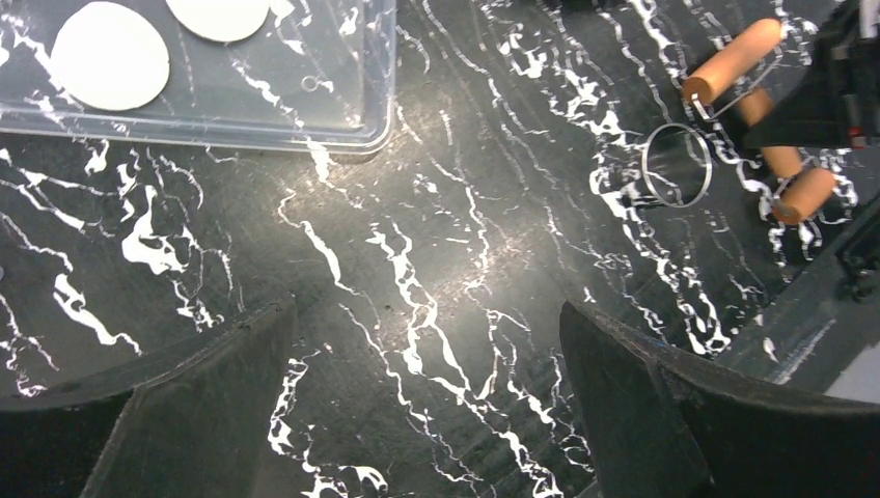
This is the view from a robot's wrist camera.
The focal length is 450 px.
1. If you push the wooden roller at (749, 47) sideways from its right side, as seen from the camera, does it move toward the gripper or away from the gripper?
Toward the gripper.
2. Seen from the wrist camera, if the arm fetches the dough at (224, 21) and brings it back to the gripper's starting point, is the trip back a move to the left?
No.
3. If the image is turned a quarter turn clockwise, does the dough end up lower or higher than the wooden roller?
Higher.
